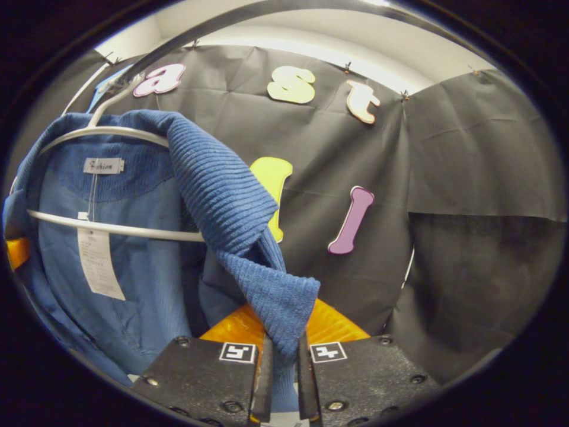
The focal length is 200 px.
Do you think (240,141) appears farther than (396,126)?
No

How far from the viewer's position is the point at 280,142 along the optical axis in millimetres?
601

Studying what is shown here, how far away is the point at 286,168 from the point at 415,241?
2.265ft

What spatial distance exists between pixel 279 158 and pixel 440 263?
30.80 inches

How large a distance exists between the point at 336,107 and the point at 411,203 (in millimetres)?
582

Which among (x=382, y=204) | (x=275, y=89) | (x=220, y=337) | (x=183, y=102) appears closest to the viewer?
(x=220, y=337)

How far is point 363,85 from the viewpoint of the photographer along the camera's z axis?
2.348 feet

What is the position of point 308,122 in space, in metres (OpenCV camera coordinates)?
(0.089, -0.385, 0.634)

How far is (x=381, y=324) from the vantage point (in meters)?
0.725

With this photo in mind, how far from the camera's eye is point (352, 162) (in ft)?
2.246

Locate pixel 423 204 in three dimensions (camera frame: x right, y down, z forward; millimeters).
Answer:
(595, -49, 659)

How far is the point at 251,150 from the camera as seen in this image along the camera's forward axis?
0.572 meters

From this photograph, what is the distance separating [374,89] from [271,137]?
0.761 meters

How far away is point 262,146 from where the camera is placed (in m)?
0.583

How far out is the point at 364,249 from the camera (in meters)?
0.700

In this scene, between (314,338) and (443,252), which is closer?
(314,338)

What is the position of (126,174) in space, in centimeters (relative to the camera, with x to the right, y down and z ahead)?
(-14.4, -4.2, 12.6)

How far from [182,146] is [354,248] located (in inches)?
27.67

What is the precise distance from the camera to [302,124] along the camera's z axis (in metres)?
0.626

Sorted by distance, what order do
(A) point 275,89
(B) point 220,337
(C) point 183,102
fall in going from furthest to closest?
(A) point 275,89
(C) point 183,102
(B) point 220,337

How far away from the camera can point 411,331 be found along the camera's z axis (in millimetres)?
567

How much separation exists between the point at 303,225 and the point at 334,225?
0.391ft

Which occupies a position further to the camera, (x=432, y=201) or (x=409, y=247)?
(x=409, y=247)
